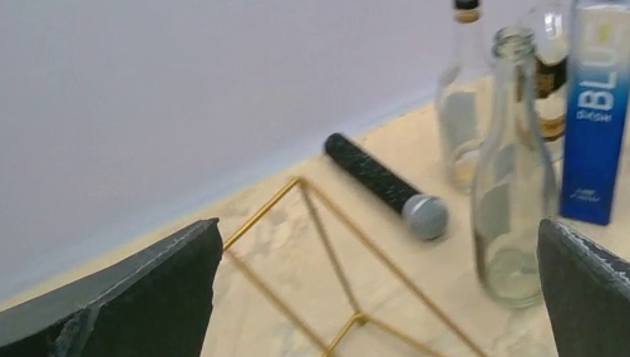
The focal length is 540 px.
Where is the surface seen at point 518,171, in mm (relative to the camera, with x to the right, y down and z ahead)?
(171, -5, 432)

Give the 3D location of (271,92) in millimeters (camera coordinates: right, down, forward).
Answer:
(-57, -120, 764)

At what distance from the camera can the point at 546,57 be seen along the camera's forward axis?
572mm

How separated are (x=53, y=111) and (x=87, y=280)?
0.629 meters

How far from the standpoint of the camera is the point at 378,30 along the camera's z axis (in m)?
0.772

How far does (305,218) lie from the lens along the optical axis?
71.7 centimetres

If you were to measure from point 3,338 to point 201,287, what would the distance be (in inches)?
2.36

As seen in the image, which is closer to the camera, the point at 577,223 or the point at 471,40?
the point at 471,40

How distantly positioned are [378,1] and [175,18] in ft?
0.896

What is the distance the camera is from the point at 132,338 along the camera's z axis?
108 mm

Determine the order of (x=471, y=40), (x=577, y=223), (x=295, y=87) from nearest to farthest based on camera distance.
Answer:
(x=471, y=40) → (x=577, y=223) → (x=295, y=87)

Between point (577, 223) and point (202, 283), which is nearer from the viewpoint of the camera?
point (202, 283)

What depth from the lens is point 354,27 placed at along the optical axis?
0.753 m

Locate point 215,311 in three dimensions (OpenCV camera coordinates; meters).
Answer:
(-0.108, 0.148, 0.646)

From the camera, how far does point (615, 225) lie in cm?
57.9

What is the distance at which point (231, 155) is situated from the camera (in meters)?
0.794

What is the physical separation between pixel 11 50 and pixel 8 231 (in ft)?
0.773

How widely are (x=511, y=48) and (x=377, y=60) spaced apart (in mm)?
439

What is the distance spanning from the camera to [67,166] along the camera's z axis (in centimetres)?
71.8

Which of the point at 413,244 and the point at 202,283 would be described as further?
the point at 413,244

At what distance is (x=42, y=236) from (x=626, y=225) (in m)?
0.723

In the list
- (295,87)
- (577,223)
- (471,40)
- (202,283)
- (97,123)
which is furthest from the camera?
(295,87)

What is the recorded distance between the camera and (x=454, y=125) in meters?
0.609
